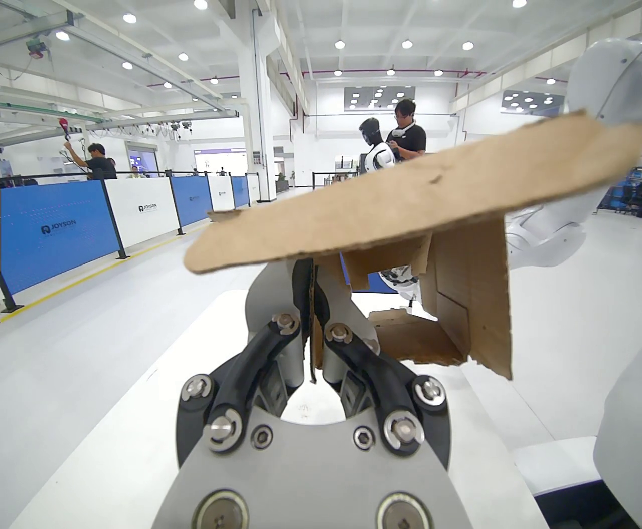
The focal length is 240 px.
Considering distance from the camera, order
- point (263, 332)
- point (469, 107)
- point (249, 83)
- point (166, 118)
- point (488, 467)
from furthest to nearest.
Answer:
point (469, 107)
point (166, 118)
point (249, 83)
point (488, 467)
point (263, 332)

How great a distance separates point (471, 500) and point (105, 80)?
800.6 cm

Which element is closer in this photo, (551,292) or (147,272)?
(551,292)

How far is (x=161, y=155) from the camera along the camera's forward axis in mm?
6125

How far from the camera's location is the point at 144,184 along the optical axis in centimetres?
338.2

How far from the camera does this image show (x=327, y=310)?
0.340ft

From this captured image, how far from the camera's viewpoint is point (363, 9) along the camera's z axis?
4.465 metres

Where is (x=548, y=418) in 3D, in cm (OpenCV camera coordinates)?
(107.3, 67.1, 98.9)

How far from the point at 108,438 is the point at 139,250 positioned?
378.8 centimetres

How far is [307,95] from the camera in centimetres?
699.9

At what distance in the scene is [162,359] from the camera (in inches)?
18.68

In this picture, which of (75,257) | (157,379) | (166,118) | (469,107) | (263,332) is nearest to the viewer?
(263,332)

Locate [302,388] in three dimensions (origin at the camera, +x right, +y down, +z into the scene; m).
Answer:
(-0.017, 0.202, 0.408)

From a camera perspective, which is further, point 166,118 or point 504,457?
point 166,118

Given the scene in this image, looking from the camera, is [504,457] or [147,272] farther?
[147,272]

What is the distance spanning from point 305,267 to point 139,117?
7783mm

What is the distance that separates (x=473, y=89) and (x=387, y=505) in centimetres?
920.1

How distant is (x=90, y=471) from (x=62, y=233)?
3.103m

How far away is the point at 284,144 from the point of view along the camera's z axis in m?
7.319

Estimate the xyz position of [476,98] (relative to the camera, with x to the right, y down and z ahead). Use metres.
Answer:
(4.521, -4.760, 6.239)

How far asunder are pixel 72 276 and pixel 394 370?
11.760 ft

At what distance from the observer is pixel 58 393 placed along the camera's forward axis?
1109 mm

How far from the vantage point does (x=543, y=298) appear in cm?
199.6
